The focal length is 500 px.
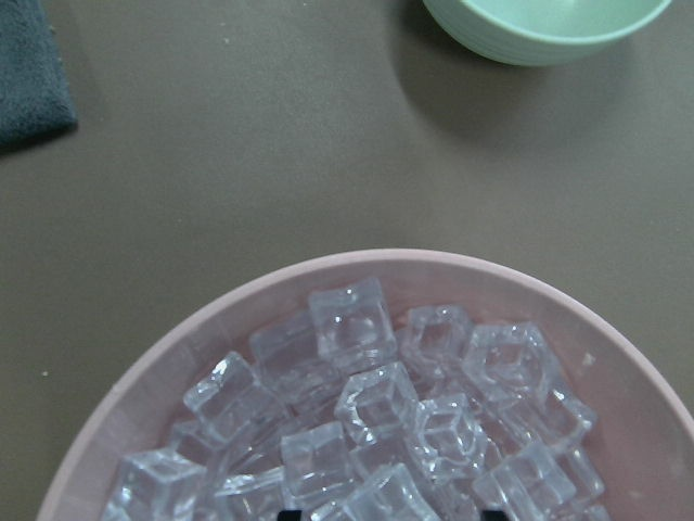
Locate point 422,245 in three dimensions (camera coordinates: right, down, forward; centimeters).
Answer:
(3.7, -0.7, 25.0)

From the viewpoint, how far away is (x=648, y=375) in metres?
0.15

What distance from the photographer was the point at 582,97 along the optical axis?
0.894 ft

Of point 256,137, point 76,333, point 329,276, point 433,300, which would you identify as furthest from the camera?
point 256,137

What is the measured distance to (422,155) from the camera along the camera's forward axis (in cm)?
25.8

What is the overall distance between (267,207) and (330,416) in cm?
10.8

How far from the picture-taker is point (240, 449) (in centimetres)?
17.7

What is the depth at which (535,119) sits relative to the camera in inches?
10.53

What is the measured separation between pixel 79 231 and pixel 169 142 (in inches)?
2.35

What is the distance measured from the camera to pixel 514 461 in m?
0.18

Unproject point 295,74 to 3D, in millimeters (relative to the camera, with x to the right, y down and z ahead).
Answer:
(-27, -95, 258)

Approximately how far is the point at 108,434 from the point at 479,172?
0.667ft

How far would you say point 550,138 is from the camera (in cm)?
26.7

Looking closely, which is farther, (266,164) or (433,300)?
(266,164)

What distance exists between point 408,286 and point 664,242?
178mm

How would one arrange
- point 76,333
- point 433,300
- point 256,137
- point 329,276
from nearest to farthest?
point 329,276
point 433,300
point 76,333
point 256,137

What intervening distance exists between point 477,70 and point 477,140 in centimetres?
4.0

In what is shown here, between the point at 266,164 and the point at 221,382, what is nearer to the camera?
the point at 221,382

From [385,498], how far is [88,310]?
0.512 feet

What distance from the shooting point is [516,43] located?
21.7cm

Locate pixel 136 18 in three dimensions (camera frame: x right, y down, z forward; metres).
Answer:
(-0.108, -0.122, 0.255)

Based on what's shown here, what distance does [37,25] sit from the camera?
240 millimetres
